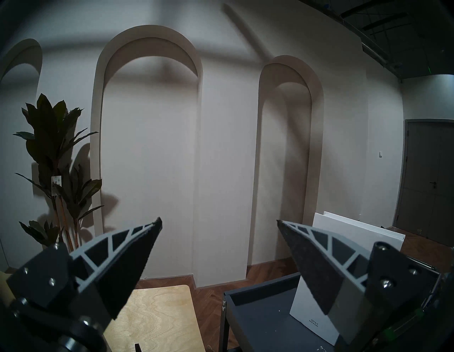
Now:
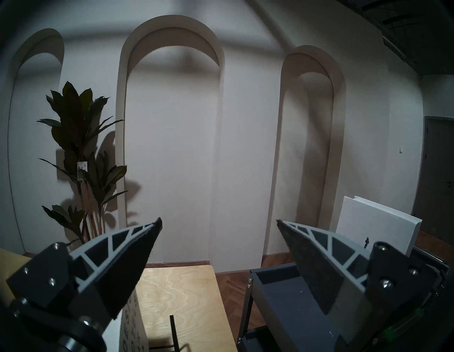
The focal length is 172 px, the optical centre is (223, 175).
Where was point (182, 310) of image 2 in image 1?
[155, 334]
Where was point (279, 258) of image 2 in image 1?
[265, 267]
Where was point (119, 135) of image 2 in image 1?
[94, 148]
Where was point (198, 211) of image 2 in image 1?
[180, 224]
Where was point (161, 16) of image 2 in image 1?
[138, 26]
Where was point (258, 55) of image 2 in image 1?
[235, 66]
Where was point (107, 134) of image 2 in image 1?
[82, 147]
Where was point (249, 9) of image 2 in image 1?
[227, 19]
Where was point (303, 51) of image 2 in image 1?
[281, 61]
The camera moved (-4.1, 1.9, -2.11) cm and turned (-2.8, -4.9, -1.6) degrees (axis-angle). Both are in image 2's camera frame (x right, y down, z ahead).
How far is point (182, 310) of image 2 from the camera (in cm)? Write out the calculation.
Match in image 1: (155, 334)
Lens distortion: too large to triangulate
Depth by eye ≈ 41.1 cm
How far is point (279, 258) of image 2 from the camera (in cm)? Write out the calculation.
Match in image 1: (265, 267)
Lens distortion: small
Corrected for the turn = (265, 267) rotated by (2.8, 4.9, 1.6) degrees = (277, 260)
Parallax in x = 277 - 279 = -2 px, too small to triangulate
Depth by eye ≈ 183.6 cm
